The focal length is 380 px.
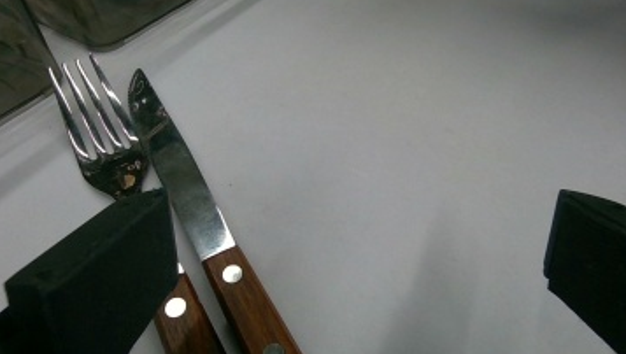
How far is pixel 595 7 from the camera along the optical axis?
284 mm

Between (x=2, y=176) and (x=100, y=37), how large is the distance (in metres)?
0.082

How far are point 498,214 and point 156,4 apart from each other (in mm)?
202

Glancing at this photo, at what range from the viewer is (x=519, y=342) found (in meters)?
0.122

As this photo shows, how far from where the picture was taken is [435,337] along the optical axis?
0.121 m

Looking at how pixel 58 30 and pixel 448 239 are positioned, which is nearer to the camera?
pixel 448 239

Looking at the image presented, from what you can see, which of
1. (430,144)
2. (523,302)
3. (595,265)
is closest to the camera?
(595,265)

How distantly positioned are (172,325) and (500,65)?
21.8cm

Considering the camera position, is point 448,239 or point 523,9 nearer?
point 448,239

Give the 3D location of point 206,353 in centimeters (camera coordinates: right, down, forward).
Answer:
(-2.9, 4.8, 10.4)

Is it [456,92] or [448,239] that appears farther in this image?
[456,92]

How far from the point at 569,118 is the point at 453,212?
102 millimetres

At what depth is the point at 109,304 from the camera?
65mm

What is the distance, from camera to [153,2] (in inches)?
8.10

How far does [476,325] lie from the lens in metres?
0.125

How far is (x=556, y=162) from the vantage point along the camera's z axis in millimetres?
176

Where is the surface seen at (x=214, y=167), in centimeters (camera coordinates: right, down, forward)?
(-4.0, -0.4, 15.7)

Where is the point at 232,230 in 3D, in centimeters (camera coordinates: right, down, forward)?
(-2.9, 1.9, 13.9)

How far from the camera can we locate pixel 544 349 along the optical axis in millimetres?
121

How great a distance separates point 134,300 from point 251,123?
11.2 centimetres

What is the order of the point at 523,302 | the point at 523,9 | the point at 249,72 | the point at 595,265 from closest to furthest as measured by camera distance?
the point at 595,265, the point at 523,302, the point at 249,72, the point at 523,9

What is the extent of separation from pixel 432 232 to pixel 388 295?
33mm

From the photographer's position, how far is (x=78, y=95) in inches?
6.78
